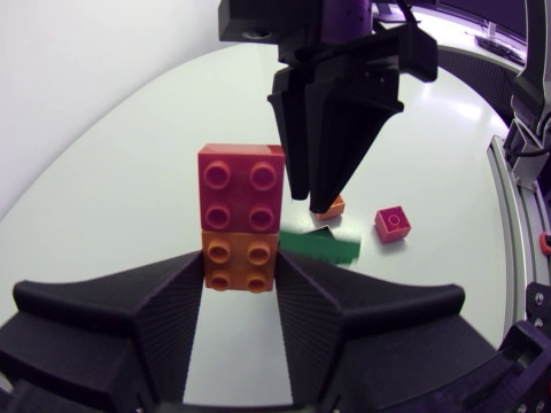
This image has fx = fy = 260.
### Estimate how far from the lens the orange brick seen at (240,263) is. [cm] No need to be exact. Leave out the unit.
11

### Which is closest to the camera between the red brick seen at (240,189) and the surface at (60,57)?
red brick seen at (240,189)

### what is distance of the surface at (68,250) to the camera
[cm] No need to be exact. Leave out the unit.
29

